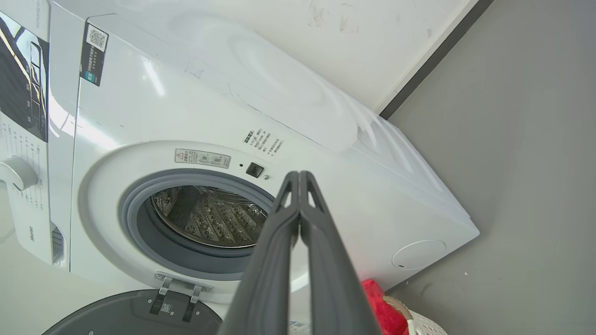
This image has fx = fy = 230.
Give me the range from the camera to the spot at pixel 229,67.
1: 502 mm
2: 342 mm
Answer:
2: 342 mm
Let me know whether the spot at pixel 83,268 is farther from the camera than 300 mm.
1: Yes
2: No
Answer:
1: Yes
depth of the spot at pixel 450,50
1: 788 mm
2: 481 mm
Answer:
1: 788 mm
need distance the spot at pixel 450,50 to the spot at pixel 83,268
1: 1241 mm
2: 788 mm
Answer:
1: 1241 mm
What is the distance between the camera and the spot at pixel 142,302?
1: 499 mm
2: 1940 mm
3: 253 mm
4: 984 mm
Answer:
1: 499 mm
